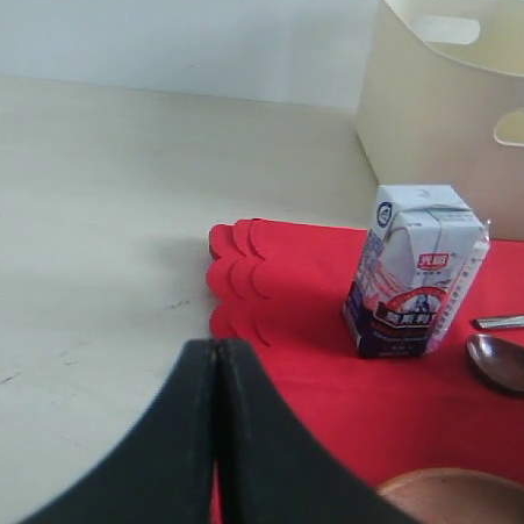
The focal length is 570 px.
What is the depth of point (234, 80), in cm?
66.4
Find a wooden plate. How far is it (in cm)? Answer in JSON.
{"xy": [457, 501], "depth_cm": 27.7}
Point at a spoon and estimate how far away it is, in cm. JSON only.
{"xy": [518, 370], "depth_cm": 34.6}
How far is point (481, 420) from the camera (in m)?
0.32
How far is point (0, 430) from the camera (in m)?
0.30
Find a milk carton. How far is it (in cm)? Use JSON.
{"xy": [425, 248], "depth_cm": 29.6}
